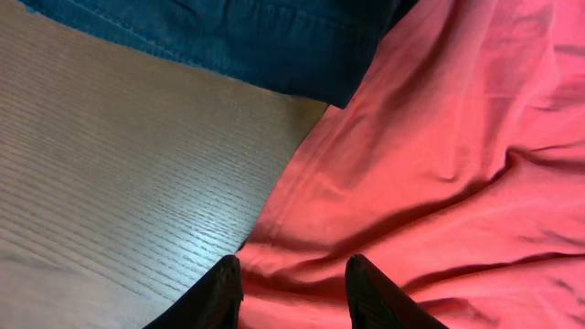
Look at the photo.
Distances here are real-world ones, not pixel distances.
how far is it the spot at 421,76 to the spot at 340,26 10.7 centimetres
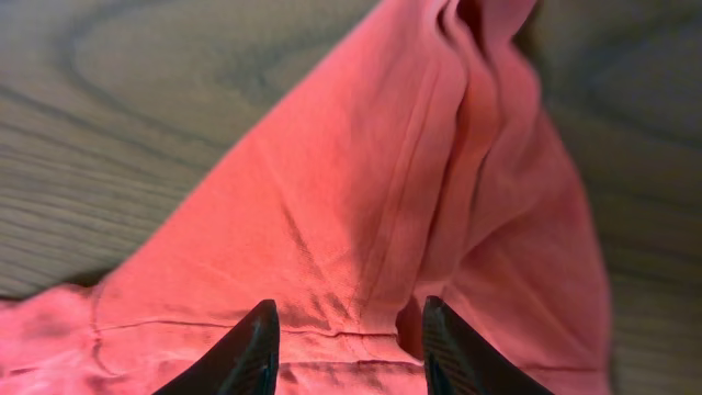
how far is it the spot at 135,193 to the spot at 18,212 7.2 centimetres
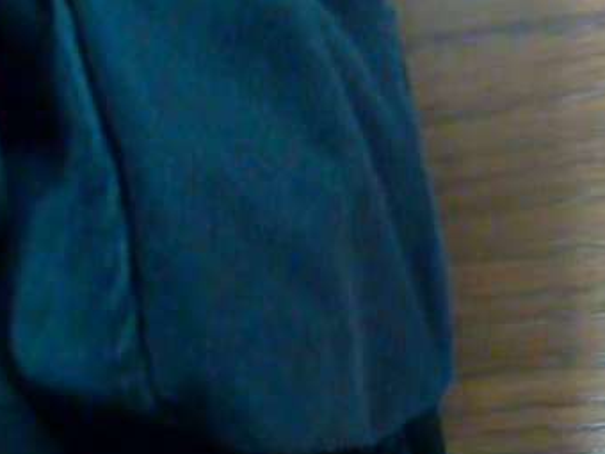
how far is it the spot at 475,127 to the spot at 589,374 4.4 centimetres
